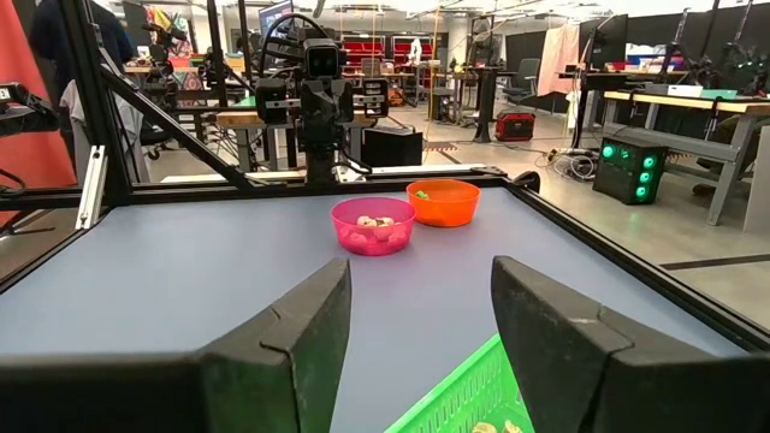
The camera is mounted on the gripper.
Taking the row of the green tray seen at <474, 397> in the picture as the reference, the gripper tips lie above it.
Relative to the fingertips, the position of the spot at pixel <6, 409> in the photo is lower.
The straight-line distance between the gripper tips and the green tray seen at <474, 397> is 19 cm.
